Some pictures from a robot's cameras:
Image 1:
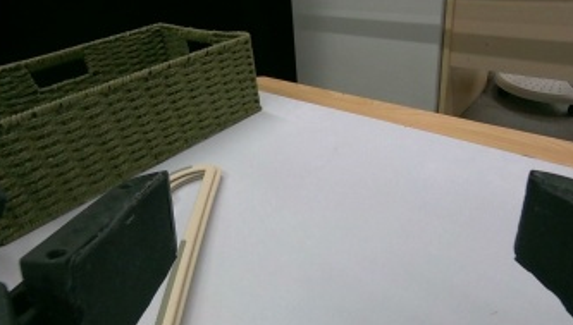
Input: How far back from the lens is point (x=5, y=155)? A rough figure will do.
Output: 0.4 metres
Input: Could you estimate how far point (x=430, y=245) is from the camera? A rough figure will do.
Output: 0.3 metres
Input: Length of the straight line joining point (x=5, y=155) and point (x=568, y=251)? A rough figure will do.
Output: 0.5 metres
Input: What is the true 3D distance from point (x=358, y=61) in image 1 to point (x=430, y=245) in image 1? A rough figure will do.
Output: 1.4 metres
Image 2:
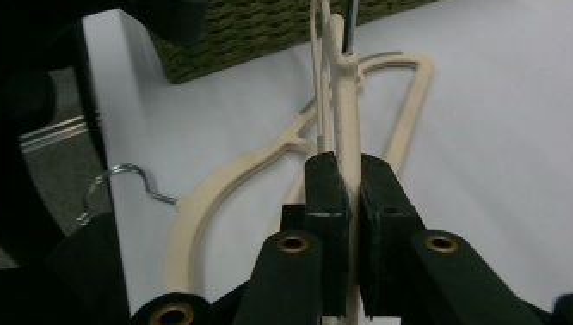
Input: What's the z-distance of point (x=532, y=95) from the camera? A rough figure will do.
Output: 0.3 metres
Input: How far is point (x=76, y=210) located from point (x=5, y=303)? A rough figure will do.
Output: 0.9 metres
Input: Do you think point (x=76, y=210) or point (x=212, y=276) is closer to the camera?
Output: point (x=212, y=276)
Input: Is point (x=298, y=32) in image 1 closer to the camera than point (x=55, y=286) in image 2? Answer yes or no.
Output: no
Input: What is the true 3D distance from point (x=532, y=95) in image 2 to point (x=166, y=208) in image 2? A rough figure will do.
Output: 0.3 metres
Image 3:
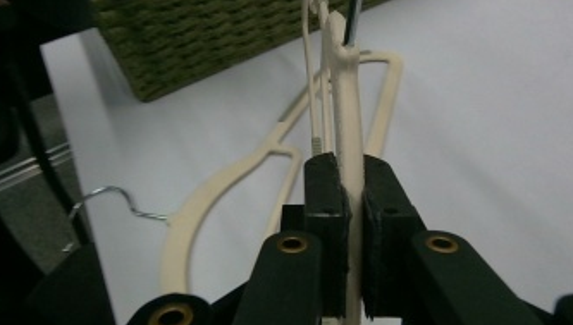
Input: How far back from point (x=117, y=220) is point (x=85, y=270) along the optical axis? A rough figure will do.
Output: 0.1 metres
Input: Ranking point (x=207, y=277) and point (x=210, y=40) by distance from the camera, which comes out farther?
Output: point (x=210, y=40)
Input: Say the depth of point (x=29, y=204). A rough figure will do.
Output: 1.1 metres
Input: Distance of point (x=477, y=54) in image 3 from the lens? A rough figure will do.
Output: 0.3 metres
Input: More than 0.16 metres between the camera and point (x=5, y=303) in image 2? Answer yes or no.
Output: yes
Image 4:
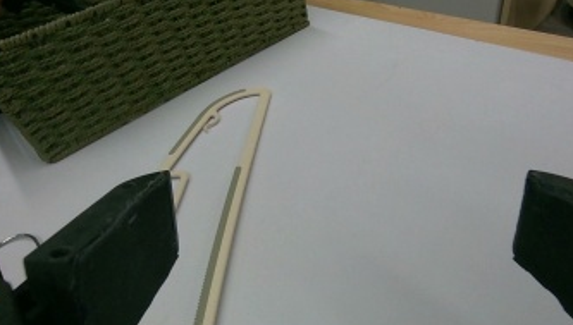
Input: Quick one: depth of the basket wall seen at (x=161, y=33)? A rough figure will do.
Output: 0.4 metres
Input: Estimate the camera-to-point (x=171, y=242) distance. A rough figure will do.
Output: 0.1 metres
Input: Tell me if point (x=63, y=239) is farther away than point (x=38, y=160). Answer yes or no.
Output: no
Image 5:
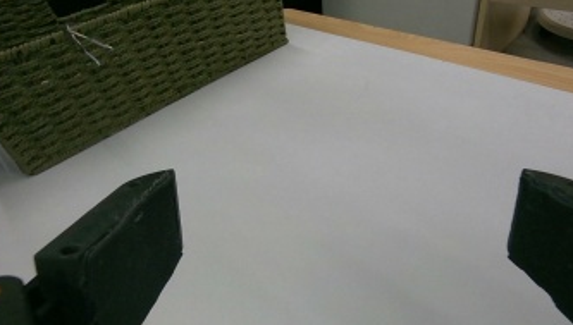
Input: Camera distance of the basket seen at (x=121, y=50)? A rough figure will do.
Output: 0.4 metres
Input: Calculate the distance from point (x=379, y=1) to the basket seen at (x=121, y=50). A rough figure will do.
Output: 1.4 metres
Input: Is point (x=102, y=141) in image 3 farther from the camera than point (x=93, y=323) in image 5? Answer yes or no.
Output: yes
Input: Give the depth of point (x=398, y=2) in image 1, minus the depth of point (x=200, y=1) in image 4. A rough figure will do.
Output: 1.0 metres
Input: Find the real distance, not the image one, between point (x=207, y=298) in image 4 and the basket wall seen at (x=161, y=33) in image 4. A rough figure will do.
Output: 0.3 metres
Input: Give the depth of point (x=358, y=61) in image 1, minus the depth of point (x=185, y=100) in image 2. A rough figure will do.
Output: 1.3 metres
